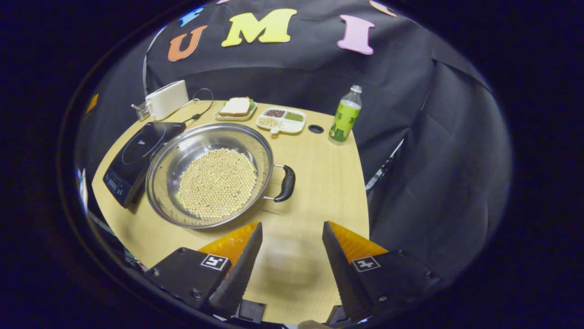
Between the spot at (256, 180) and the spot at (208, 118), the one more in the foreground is the spot at (256, 180).
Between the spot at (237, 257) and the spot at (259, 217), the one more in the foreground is the spot at (237, 257).
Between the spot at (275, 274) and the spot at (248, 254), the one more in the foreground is the spot at (248, 254).
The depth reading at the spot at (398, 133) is 26.2 inches.
